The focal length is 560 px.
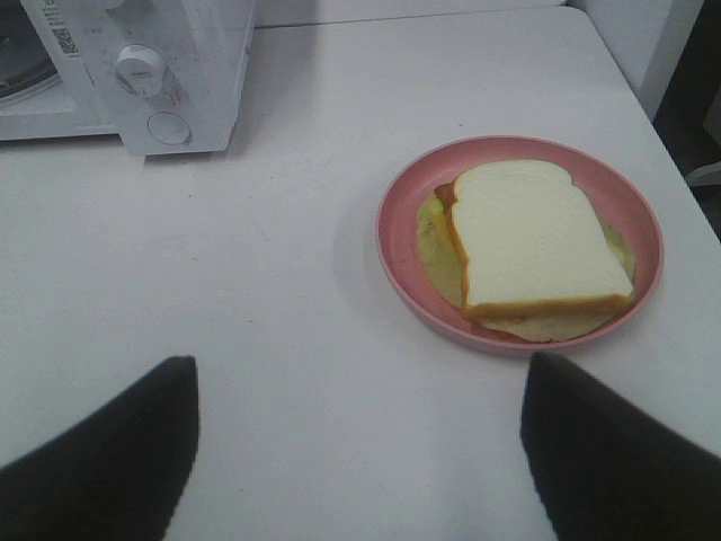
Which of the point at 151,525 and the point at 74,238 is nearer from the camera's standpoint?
the point at 151,525

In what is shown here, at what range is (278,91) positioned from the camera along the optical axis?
60.7 centimetres

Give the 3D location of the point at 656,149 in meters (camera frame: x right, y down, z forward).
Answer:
(0.269, -0.090, 0.517)

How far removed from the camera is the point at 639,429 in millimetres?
86

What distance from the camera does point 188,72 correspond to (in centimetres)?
45.9

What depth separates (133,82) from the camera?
0.445 metres

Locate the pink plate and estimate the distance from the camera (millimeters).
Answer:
(393,224), 453 millimeters

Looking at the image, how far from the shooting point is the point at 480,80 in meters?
0.601

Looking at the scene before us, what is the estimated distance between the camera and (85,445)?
3.20 inches

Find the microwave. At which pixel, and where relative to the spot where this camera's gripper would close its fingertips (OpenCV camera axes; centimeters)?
(135, 68), offset (-17.3, -17.0, 31.5)

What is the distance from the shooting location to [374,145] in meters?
0.540

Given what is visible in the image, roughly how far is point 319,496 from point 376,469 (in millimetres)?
37

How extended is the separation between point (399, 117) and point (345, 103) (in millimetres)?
63

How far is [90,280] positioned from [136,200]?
9.0 cm

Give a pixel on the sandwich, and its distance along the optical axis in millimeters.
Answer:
(534, 237), 393 millimeters

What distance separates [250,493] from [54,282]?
0.244m

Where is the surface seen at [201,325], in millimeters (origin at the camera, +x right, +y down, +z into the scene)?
(-119, 57, 419)

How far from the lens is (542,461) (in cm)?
11.1

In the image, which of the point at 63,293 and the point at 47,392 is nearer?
the point at 47,392

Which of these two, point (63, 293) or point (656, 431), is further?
point (63, 293)
